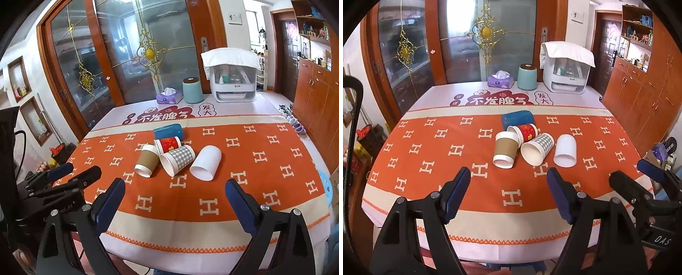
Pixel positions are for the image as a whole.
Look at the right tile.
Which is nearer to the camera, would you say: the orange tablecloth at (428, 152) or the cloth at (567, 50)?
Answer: the orange tablecloth
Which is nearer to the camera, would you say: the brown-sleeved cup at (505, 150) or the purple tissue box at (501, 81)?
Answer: the brown-sleeved cup
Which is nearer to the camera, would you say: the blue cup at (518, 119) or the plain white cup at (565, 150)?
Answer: the plain white cup
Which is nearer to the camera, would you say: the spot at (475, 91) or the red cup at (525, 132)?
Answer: the red cup at (525, 132)
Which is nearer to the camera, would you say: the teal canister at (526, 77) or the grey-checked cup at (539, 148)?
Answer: the grey-checked cup
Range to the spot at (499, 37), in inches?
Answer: 25.2 inches
